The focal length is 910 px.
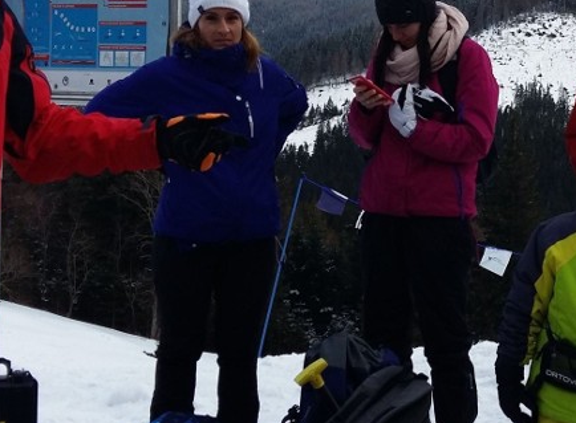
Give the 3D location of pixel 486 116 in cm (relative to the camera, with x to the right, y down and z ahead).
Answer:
(76, -37, 351)

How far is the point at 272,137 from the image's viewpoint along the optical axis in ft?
12.0

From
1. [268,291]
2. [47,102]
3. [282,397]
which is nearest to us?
[47,102]

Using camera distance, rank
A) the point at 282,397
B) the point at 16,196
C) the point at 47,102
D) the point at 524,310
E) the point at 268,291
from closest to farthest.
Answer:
the point at 47,102
the point at 524,310
the point at 268,291
the point at 282,397
the point at 16,196

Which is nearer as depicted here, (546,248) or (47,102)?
(47,102)

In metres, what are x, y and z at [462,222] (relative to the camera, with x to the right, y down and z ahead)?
(0.67, 0.04, 3.54)

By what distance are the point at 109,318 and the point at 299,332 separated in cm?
725

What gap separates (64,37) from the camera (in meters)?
4.33

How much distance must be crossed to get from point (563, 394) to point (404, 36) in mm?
1473

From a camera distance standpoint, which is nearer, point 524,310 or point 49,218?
point 524,310

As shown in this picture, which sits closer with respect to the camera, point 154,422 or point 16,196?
point 154,422

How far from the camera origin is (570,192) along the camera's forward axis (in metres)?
61.1

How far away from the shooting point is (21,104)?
7.57 ft

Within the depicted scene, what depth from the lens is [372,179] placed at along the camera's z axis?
3645mm

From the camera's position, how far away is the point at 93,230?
33.8 metres

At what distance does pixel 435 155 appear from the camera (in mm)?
3431

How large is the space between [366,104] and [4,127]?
1611 millimetres

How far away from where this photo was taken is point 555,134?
76.6m

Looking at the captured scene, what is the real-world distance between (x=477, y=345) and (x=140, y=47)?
434 cm

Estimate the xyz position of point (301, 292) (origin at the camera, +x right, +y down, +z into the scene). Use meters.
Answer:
(0.54, 3.23, 36.59)

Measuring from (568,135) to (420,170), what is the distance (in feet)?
2.06

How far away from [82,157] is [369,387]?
1295 millimetres

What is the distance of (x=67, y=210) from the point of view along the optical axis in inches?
1342
